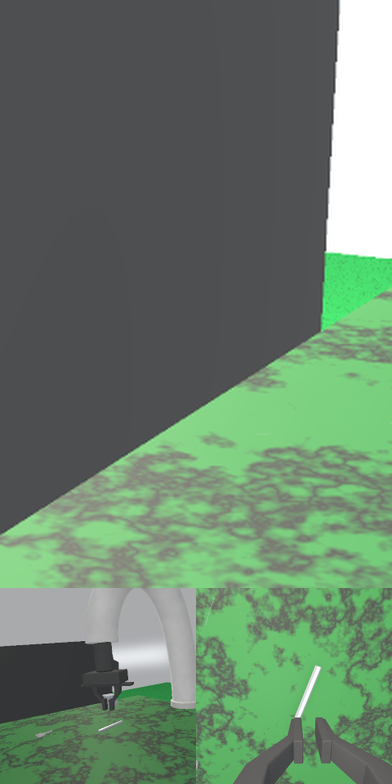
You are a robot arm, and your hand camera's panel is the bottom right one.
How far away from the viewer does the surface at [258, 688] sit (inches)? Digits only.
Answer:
5.7
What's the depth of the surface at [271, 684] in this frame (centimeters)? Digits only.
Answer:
14.4
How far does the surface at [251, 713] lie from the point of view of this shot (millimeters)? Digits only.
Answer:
154
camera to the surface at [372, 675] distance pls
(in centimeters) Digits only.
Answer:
14.1
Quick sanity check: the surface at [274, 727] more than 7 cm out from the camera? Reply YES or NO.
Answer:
YES
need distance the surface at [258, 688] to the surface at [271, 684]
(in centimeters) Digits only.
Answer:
1.6
